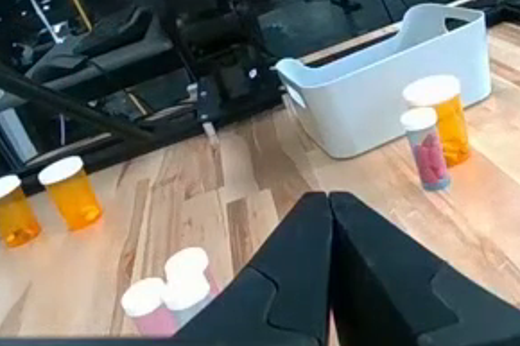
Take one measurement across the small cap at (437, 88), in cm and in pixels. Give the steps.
True size ≈ 4.5 cm
Endpoints: (406, 99), (457, 82)
Apparent size = √((457 - 406)² + (99 - 82)²) = 54 px
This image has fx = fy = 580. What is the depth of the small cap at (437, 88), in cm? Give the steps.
Distance from the camera = focal length · true size / apparent size = 580 · 4.5 / 54 = 48.3 cm
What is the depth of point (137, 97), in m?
1.119
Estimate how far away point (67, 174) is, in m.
0.587
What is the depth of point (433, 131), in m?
0.434
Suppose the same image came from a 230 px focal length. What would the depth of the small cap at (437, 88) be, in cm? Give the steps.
Distance from the camera = focal length · true size / apparent size = 230 · 4.5 / 54 = 19.2 cm
